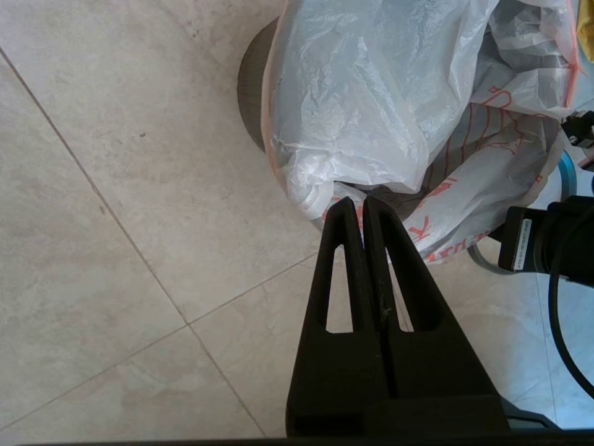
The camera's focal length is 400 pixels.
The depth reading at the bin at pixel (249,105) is 19.8 inches.
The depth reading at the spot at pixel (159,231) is 20.8 inches.
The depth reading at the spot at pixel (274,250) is 23.0 inches.
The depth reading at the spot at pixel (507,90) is 12.4 inches.
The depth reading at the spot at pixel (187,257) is 21.6 inches.
